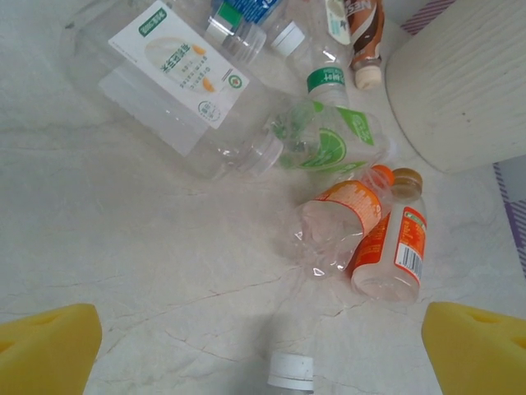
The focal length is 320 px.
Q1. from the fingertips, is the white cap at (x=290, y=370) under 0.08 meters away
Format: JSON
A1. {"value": false}

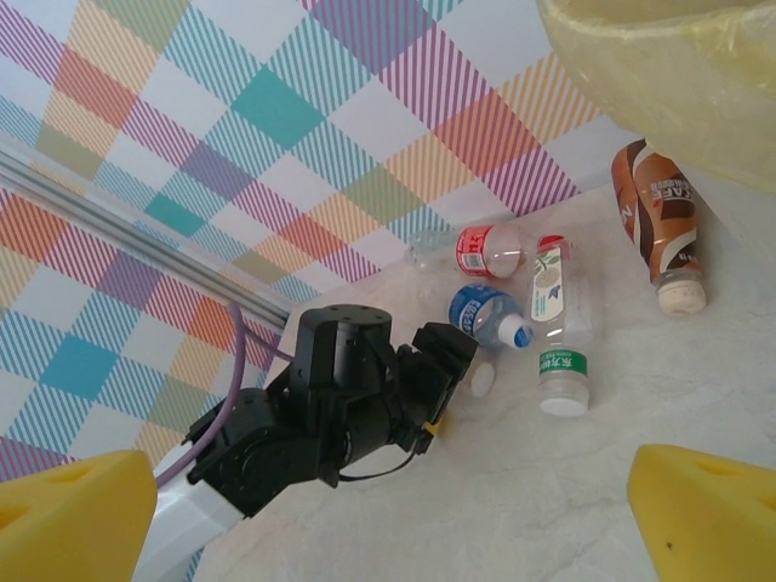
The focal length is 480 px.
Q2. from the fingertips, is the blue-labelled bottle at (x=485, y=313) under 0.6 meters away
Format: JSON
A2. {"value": true}

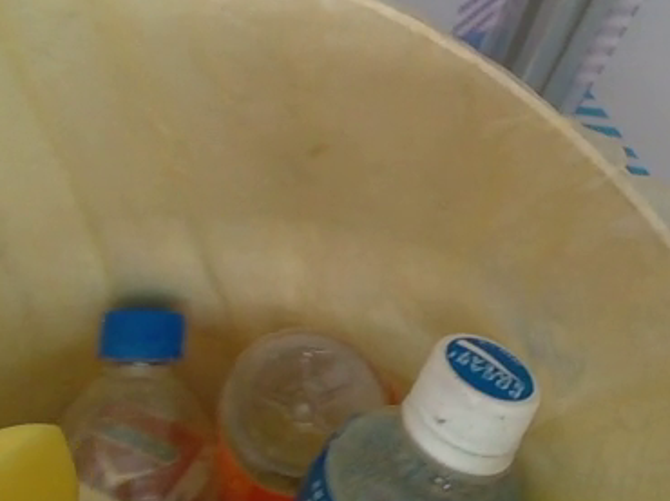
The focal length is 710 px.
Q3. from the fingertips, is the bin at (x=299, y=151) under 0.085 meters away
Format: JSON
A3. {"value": false}

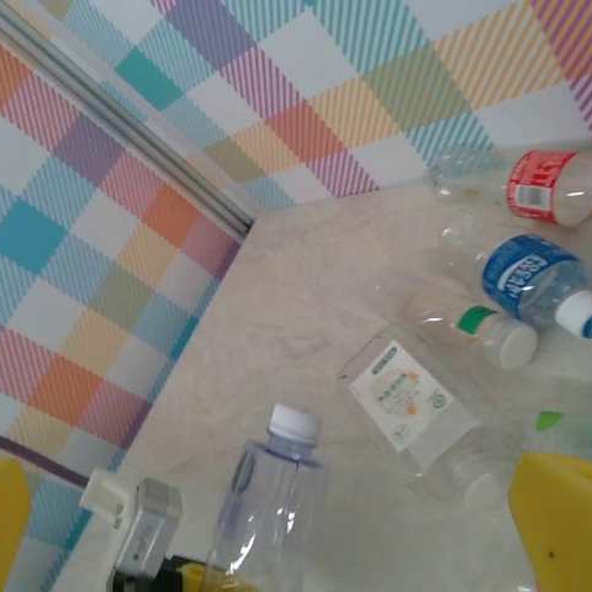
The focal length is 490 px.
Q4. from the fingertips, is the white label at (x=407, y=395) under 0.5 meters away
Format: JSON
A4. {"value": true}

